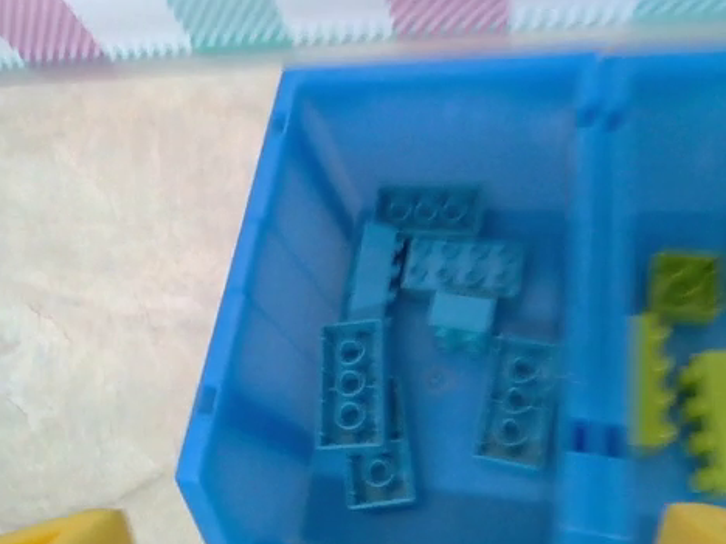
extra depth of the spot at <290, 36> over the spot at <53, 304>	0.074 m
extra depth of the spot at <477, 366> over the bin at <239, 416>	0.074 m
extra depth of the spot at <89, 30> over the spot at <708, 228>	0.199 m
extra depth of the spot at <216, 44> over the spot at <103, 467>	0.159 m
point-to-point distance the spot at <216, 44>–the bin at <239, 416>	0.372 m
distance the spot at <708, 228> to the spot at <103, 467>	0.376 m
straight-line distance the spot at <290, 36> to the spot at <89, 30>	0.176 m
